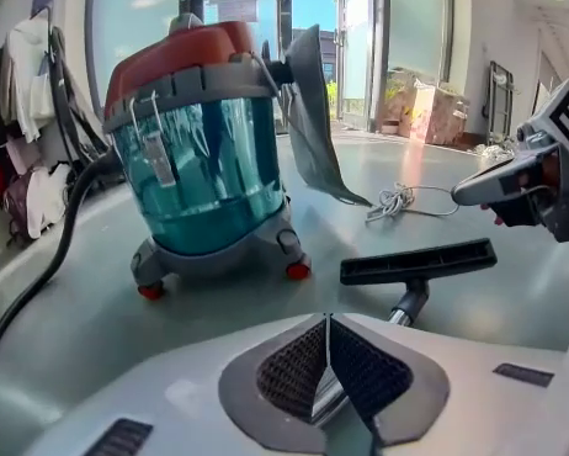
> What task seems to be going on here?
The robot seems to be vacuuming the floor, with its gripper holding the vacuum's metal tube.
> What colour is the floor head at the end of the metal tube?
Black
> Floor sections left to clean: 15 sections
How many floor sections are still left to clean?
15 sections
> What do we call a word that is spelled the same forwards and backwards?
It is called a palindrome.
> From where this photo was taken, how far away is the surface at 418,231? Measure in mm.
419mm
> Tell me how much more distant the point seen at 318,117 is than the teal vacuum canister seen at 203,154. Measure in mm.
46mm
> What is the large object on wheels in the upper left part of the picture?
It is a canister vacuum cleaner.
